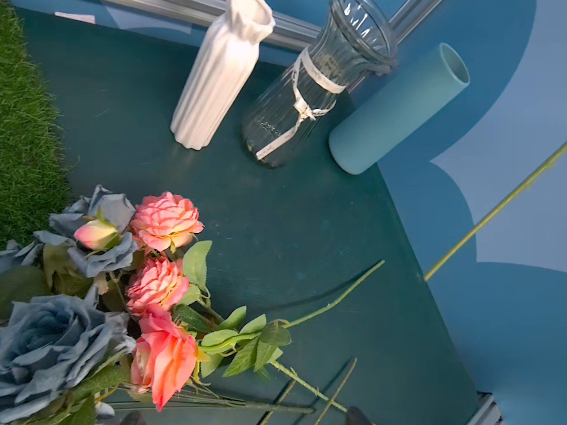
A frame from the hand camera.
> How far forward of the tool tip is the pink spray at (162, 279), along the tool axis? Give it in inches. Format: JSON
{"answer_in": 6.5}
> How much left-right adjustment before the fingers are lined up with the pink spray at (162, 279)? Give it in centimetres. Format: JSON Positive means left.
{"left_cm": 7.4}
